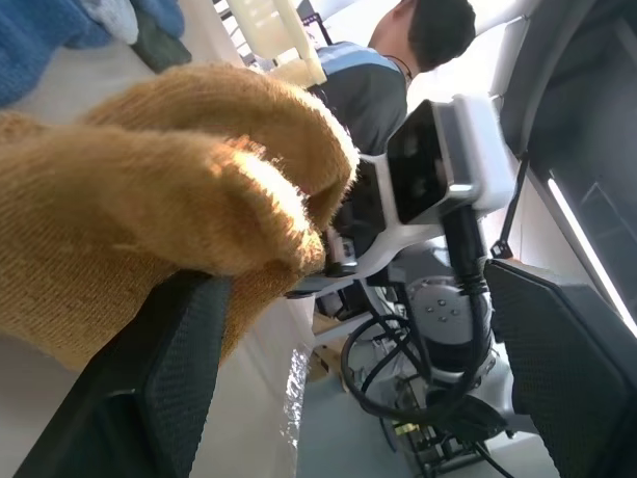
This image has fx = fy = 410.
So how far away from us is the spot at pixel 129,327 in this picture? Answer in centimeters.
approximately 6.6 centimeters

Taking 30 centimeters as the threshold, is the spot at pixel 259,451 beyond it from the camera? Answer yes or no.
no

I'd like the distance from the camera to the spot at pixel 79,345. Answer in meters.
approximately 0.094 meters

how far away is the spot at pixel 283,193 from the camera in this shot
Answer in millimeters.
approximately 76 millimeters

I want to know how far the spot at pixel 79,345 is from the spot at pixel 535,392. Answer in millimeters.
approximately 98 millimeters

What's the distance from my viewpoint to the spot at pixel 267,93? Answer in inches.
approximately 3.2 inches

